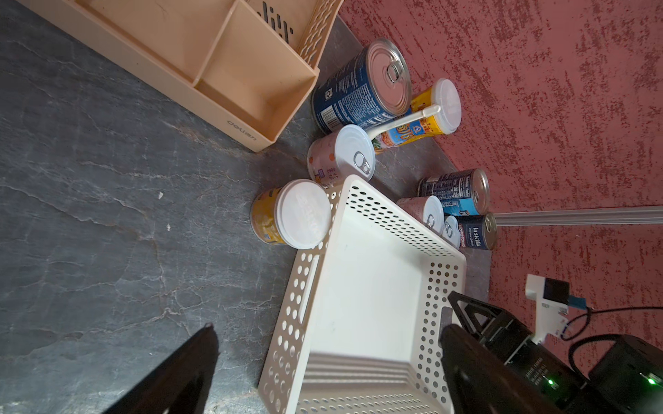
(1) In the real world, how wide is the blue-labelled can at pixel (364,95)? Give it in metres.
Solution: 0.083 metres
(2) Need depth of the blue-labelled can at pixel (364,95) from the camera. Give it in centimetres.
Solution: 27.3 centimetres
